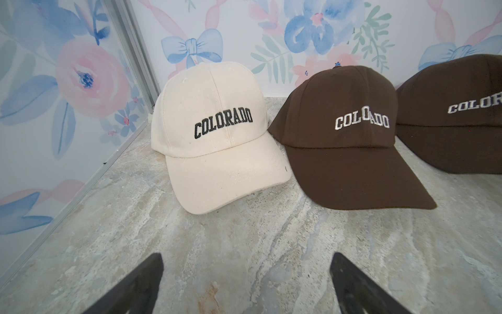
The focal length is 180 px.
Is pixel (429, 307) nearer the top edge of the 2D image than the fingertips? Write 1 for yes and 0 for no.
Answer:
0.
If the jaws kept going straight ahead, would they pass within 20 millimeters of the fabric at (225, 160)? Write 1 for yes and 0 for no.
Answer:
0
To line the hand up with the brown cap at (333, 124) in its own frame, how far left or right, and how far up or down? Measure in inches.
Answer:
Right: 4.5 inches, up: 0.8 inches.
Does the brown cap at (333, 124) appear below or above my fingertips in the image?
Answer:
Above.
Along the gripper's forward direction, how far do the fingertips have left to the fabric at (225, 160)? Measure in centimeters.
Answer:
13.7 centimeters.
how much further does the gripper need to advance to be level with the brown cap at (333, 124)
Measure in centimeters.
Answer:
16.4 centimeters.
